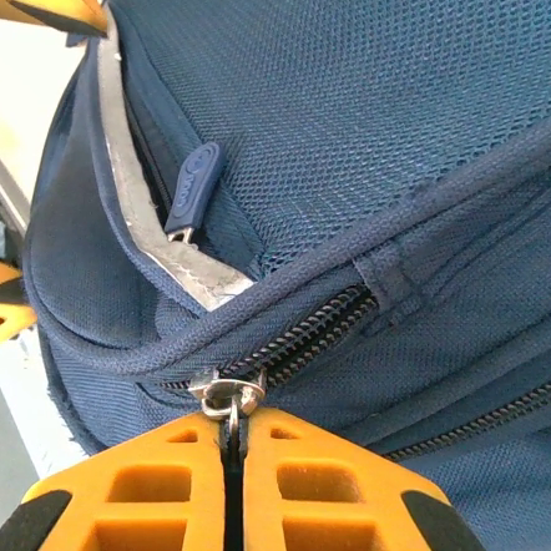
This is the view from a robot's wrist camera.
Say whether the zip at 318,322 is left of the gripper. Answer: no
